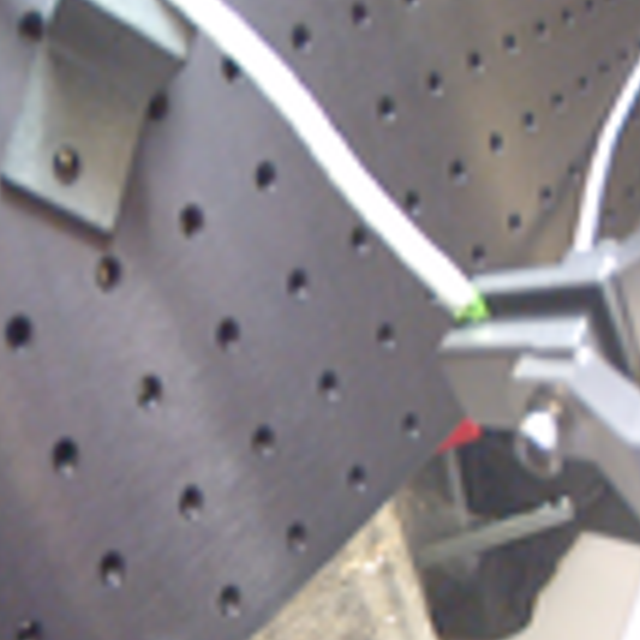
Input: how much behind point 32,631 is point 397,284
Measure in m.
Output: 0.062 meters.
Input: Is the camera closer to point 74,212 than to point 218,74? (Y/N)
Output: Y.
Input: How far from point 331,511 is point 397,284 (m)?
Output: 0.060 meters.
